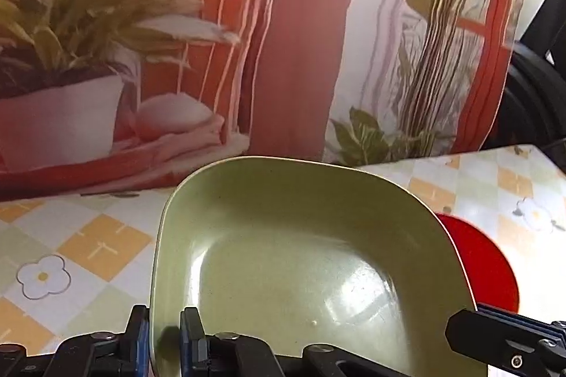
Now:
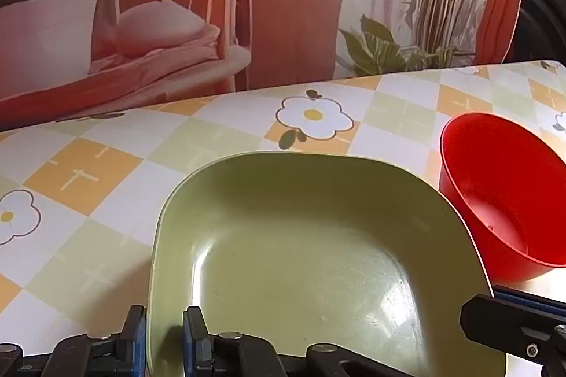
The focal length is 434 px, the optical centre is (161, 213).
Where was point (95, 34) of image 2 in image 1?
[118, 119]
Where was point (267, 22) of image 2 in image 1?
[266, 113]
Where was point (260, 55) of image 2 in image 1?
[258, 142]
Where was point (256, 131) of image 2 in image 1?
hidden
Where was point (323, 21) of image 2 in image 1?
[315, 113]
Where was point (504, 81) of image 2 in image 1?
[473, 170]
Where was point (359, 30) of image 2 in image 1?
[348, 120]
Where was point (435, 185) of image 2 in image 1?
hidden
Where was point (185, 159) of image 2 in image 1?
hidden
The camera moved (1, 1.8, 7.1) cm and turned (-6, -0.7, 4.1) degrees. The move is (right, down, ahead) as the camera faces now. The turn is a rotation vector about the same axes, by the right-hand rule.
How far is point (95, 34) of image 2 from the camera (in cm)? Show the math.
In image 1: (118, 119)
Lens distortion: too large to triangulate
Estimated depth ≈ 35.0 cm
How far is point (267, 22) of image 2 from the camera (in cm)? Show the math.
In image 1: (266, 113)
Lens distortion: too large to triangulate
Estimated depth ≈ 40.4 cm
